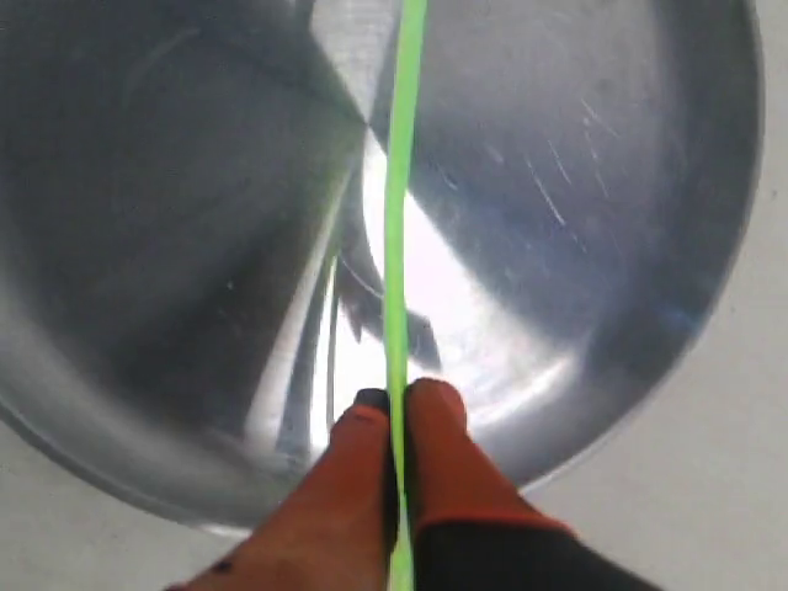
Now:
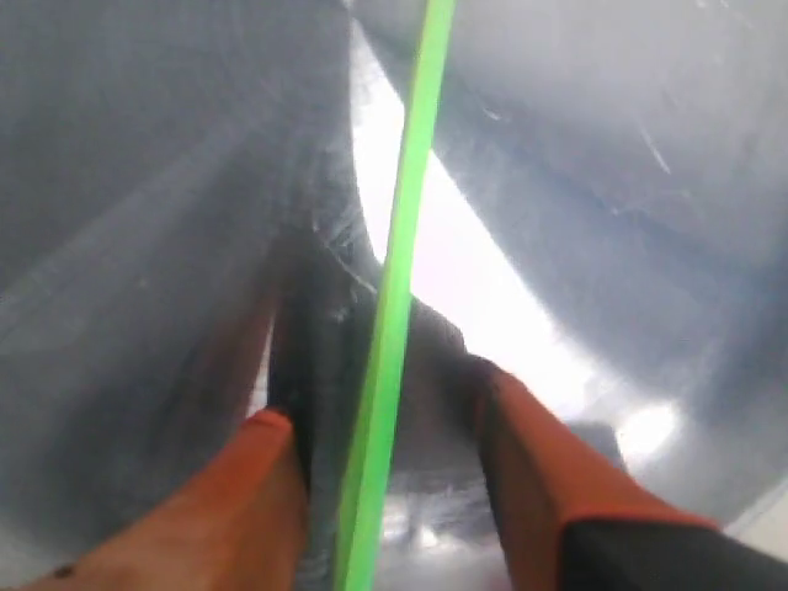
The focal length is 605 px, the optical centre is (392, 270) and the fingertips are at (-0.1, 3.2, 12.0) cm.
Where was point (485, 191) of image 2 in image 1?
[448, 233]
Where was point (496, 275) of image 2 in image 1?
[455, 282]
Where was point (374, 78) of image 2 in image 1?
[380, 160]
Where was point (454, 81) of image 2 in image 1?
[429, 165]
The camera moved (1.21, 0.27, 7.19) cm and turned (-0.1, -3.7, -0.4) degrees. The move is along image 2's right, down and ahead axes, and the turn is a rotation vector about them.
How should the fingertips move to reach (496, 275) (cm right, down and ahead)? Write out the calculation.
In image 1: (455, 282)
Lens distortion: small
Without the rotation = (455, 282) rotated by (0.1, 3.7, 0.4) degrees = (495, 282)
Parallax in y = 282 - 275 = 7 px, too small to triangulate
Depth by eye ≈ 12.3 cm
Right of the camera = (x - centre x) * depth / focal length = (496 - 392) * 12.3 / 605 = 2.1 cm
Down from the camera = (y - centre y) * depth / focal length = (275 - 270) * 12.3 / 605 = 0.1 cm
Offset = (right, down, depth) - fingertips = (2.1, 0.1, 12.3) - (-0.1, 3.2, 12.0) = (2.2, -3.1, 0.3) cm
Would the fingertips close on that exact spot? no
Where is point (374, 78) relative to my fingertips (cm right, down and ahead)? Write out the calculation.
In image 1: (380, 160)
Lens distortion: small
Without the rotation = (380, 160) rotated by (0.1, 3.7, 0.4) degrees = (420, 159)
Parallax in y = 159 - 78 = 81 px
Pixels from centre = 159 - 270 = -111 px
Depth = (focal length * move down - pixels from centre * move ahead) / parallax = (605 * 0.27 - (-111) * 7.19) / 81 = (163.35 - (-798.09)) / 81 = 961.44 / 81 = 11.9 cm
Right of the camera = (x - centre x) * depth / focal length = (374 - 392) * 11.9 / 605 = -0.4 cm
Down from the camera = (y - centre y) * depth / focal length = (78 - 270) * 11.9 / 605 = -3.8 cm
Offset = (right, down, depth) - fingertips = (-0.4, -3.8, 11.9) - (-0.1, 3.2, 12.0) = (-0.3, -7.0, -0.1) cm
Would the fingertips close on that exact spot? no
